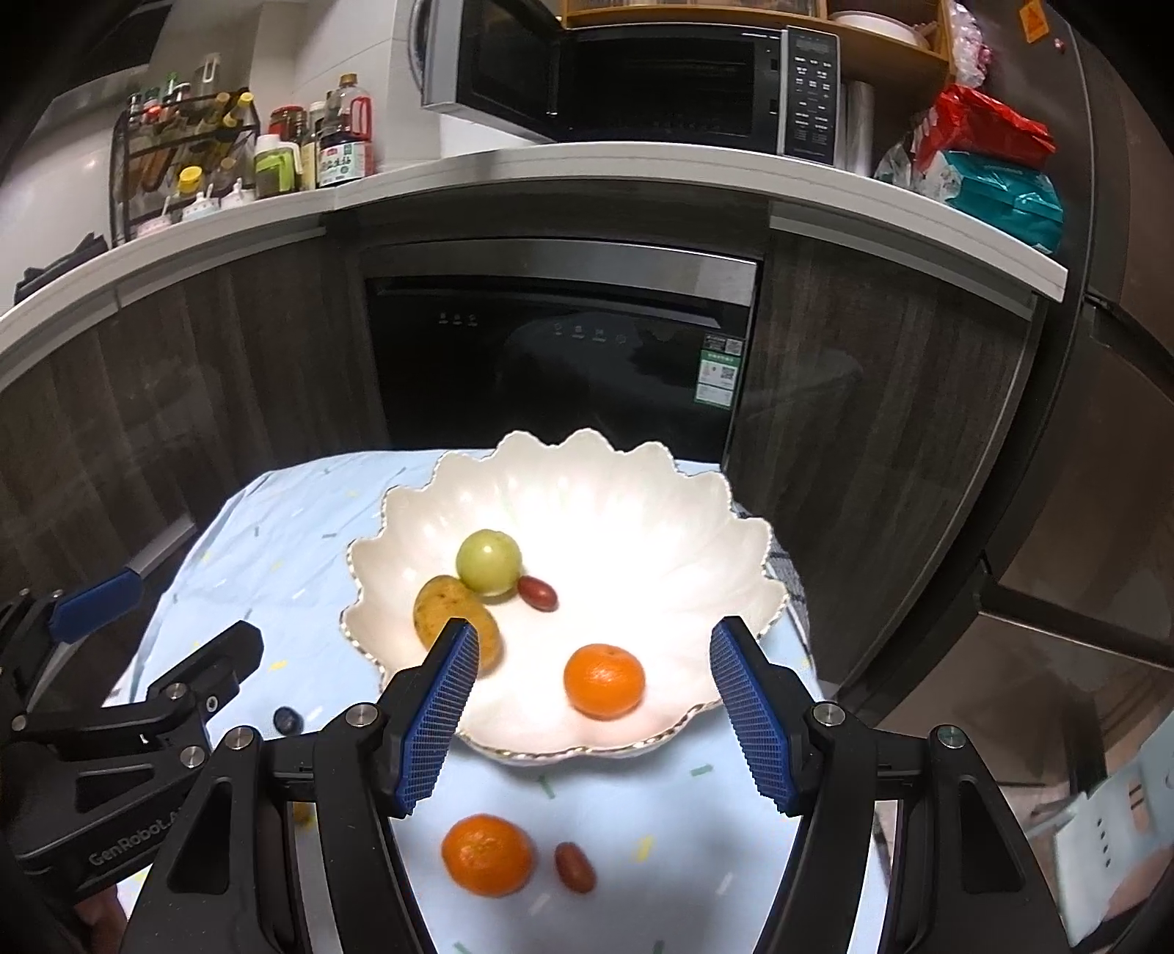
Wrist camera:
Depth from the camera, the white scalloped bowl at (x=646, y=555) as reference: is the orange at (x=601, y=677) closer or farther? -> closer
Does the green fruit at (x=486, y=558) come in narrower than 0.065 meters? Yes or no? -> yes
